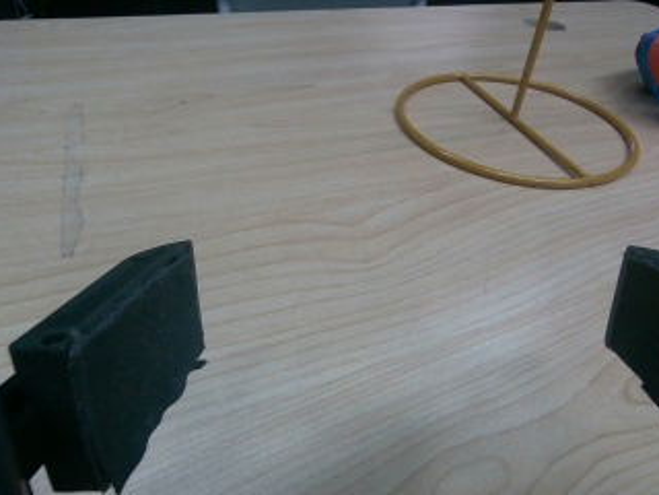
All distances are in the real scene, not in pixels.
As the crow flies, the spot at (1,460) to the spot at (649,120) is 399 mm.
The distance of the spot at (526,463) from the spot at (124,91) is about 321 mm.
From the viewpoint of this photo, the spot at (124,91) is 315 mm away.
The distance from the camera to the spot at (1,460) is 52 mm.
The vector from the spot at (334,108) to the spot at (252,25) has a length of 193 mm.
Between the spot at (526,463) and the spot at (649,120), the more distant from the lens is the spot at (649,120).
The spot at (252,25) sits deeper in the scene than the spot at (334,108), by 130 mm.
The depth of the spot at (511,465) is 129 mm.
